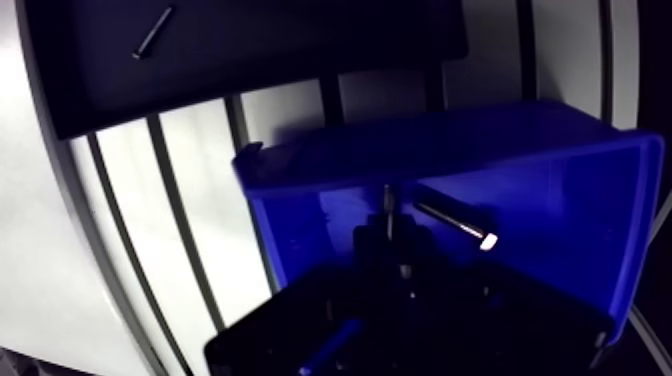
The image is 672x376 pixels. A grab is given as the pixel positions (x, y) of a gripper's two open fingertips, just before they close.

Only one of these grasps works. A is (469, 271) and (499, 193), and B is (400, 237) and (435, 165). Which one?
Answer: A

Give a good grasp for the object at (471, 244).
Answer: [[441, 240], [465, 194]]

